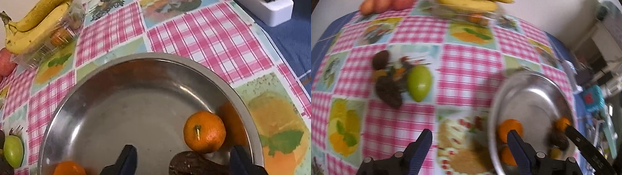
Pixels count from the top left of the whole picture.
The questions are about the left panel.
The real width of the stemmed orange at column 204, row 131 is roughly 0.036 m.
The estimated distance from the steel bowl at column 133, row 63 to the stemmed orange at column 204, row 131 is 0.108 m.
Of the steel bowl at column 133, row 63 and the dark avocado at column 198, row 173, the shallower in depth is the dark avocado.
